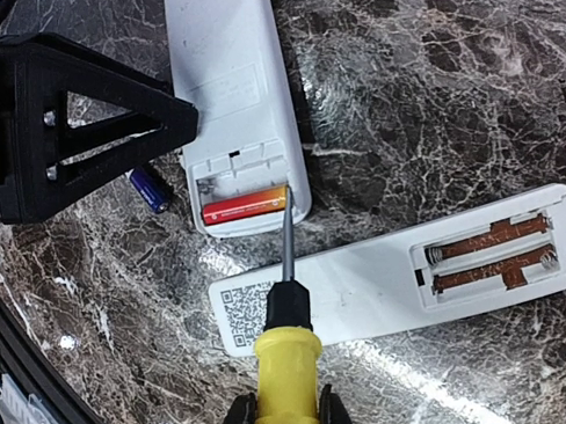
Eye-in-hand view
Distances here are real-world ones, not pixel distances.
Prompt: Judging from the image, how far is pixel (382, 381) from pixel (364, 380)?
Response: 0.3 inches

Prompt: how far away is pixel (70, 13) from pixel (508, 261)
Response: 12.5 inches

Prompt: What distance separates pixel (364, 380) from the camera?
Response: 6.3 inches

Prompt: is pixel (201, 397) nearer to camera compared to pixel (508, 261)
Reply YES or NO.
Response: NO

